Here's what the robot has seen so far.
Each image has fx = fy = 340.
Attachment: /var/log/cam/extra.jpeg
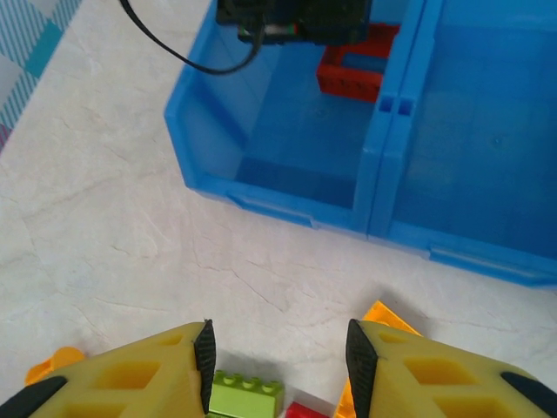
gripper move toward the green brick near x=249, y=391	left by 2.1 cm, then down by 15.9 cm, then forward by 9.9 cm
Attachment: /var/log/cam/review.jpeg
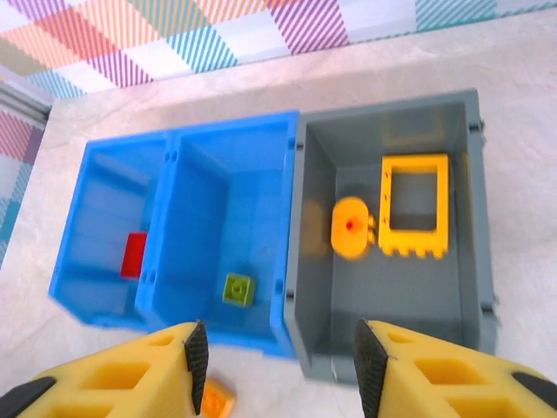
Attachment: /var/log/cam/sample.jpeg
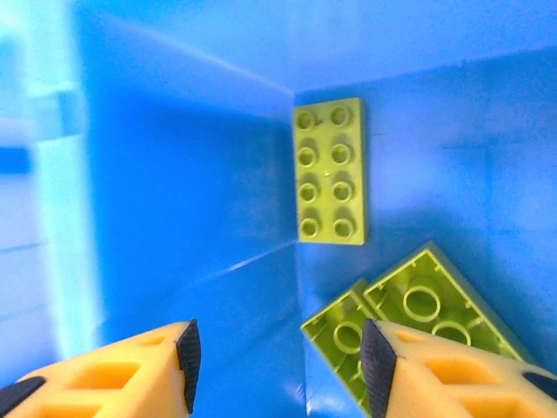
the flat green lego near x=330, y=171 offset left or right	right by 2.3 cm
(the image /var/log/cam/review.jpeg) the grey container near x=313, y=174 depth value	33.8 cm
